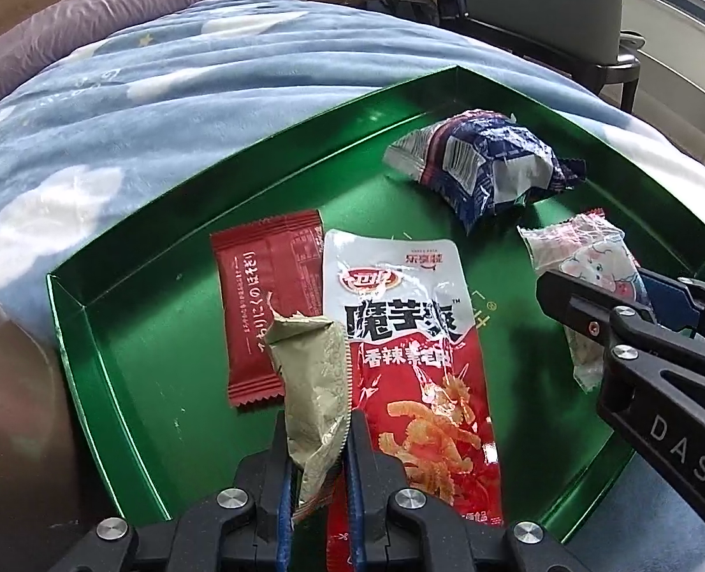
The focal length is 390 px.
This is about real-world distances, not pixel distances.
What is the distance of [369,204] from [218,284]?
0.089 meters

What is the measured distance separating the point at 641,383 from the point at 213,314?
0.539 feet

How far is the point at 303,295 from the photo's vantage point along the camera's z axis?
0.527ft

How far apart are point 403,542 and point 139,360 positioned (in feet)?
0.467

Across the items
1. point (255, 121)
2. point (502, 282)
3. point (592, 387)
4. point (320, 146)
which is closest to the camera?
point (592, 387)

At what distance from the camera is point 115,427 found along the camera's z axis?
0.128 meters

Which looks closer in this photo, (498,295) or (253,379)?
(253,379)

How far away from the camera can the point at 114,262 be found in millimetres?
176

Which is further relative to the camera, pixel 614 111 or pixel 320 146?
pixel 614 111

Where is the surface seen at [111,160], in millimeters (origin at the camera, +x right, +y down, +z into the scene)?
(-181, -102, 249)

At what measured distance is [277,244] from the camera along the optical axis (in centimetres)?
18.0

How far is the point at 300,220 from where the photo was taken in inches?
7.48

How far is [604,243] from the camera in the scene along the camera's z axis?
13.3 centimetres

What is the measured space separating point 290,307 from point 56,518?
0.406 feet

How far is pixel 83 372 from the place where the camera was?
0.130m

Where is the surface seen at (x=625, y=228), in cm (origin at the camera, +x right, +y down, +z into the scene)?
(16.5, -3.8, 19.3)

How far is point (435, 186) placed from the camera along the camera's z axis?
0.200m

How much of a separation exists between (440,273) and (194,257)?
122 mm

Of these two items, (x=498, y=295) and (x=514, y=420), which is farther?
(x=498, y=295)

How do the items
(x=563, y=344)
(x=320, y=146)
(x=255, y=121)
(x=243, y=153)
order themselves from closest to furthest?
(x=563, y=344)
(x=243, y=153)
(x=320, y=146)
(x=255, y=121)

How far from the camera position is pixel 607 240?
133 millimetres

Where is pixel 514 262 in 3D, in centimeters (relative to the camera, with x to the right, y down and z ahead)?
(7.9, -1.3, 18.1)

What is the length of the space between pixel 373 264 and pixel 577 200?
141 millimetres
